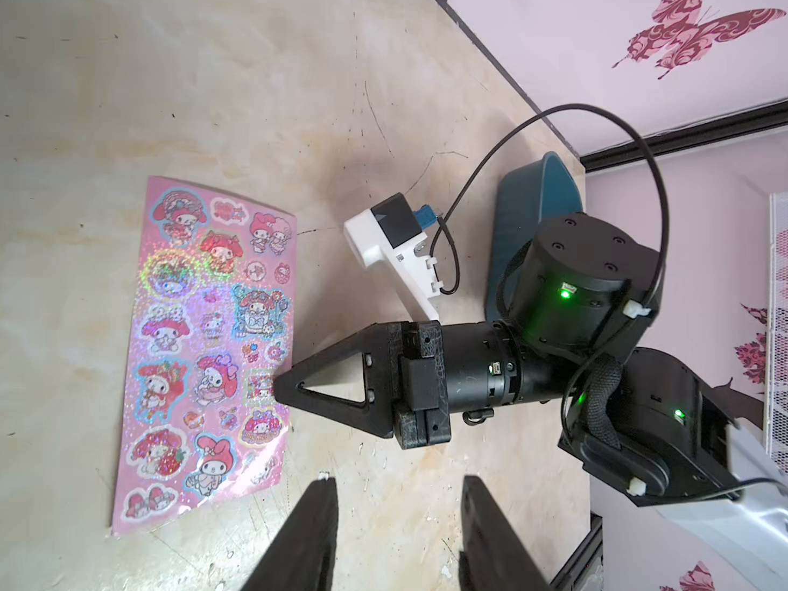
The pink sticker sheet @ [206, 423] is located 15.3 cm from the end effector's fingertips.
